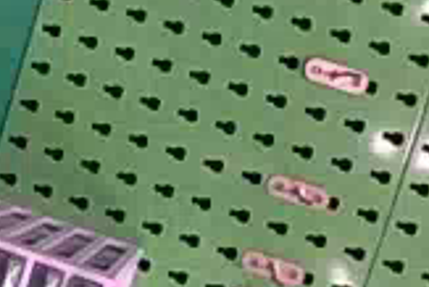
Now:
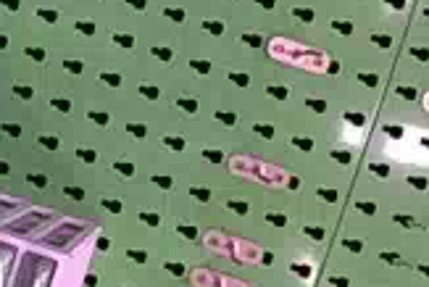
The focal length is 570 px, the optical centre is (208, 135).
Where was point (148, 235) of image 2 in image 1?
[189, 256]
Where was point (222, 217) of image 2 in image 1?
[263, 238]
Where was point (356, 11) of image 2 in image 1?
[394, 31]
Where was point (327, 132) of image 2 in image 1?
[366, 153]
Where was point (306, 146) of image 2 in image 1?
[346, 166]
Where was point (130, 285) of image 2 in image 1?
out of view
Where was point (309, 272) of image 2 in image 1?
out of view
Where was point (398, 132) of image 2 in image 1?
out of view
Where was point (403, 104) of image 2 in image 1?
out of view
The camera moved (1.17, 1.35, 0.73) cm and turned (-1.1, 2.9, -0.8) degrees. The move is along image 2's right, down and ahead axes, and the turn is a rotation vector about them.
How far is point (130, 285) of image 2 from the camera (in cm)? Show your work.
Match in image 1: out of view, so can't triangulate
Depth ≈ 71.5 cm
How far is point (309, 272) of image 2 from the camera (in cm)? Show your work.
Match in image 1: out of view, so can't triangulate
Depth ≈ 73.2 cm
